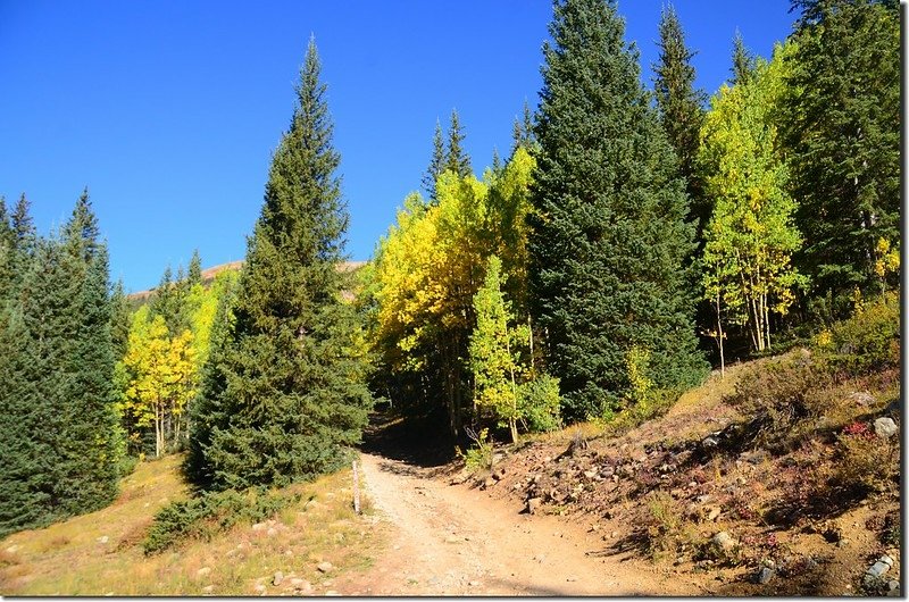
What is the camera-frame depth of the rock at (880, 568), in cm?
635.5
